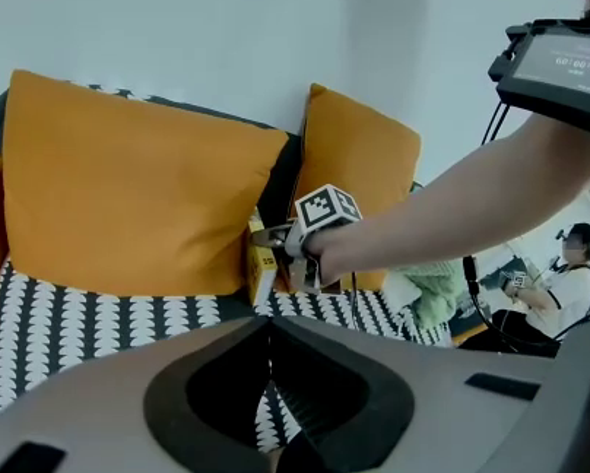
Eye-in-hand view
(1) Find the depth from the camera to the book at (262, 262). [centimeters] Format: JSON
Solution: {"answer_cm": 39.2}
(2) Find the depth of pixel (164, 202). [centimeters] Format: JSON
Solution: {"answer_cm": 29.9}
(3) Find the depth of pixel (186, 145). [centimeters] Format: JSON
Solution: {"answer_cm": 29.9}
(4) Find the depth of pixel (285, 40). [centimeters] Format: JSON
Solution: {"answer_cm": 34.5}
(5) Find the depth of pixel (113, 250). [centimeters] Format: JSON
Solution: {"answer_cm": 27.9}
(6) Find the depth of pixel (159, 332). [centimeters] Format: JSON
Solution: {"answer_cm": 33.3}
